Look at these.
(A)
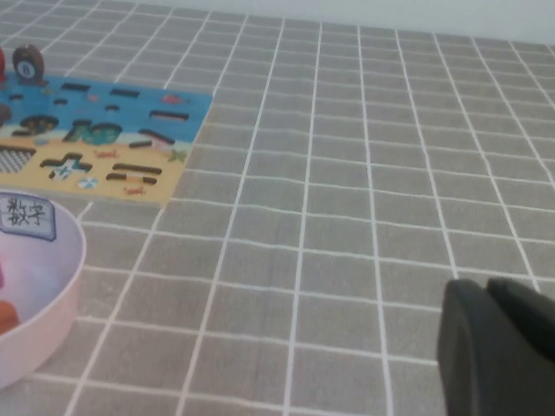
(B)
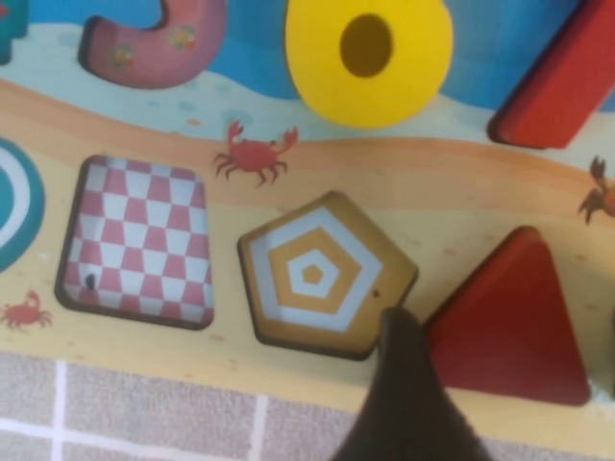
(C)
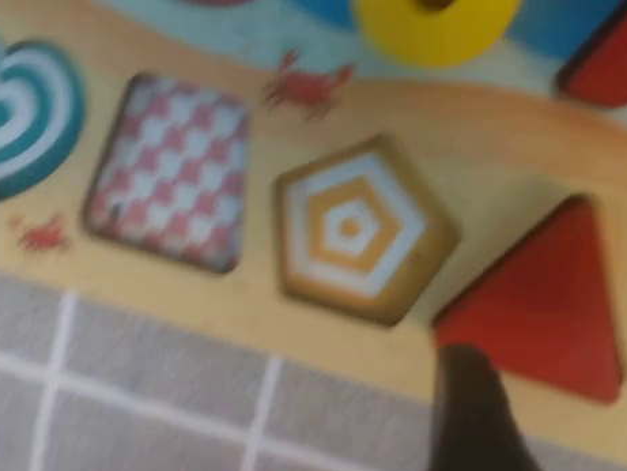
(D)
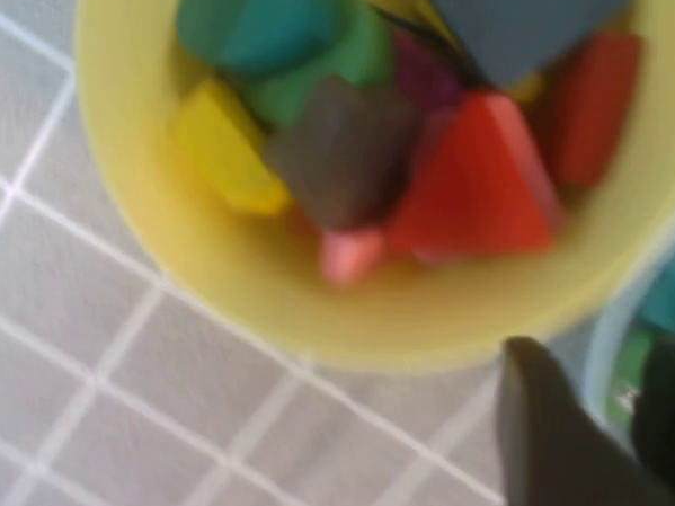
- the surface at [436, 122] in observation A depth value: 46.4 centimetres.
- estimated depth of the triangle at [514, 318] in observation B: 11.7 centimetres.
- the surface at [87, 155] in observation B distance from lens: 12.1 centimetres.
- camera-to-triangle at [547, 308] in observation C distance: 15.8 centimetres.
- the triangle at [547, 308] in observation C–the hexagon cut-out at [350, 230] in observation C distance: 4.0 centimetres.
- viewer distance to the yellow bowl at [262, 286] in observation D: 15.3 centimetres.
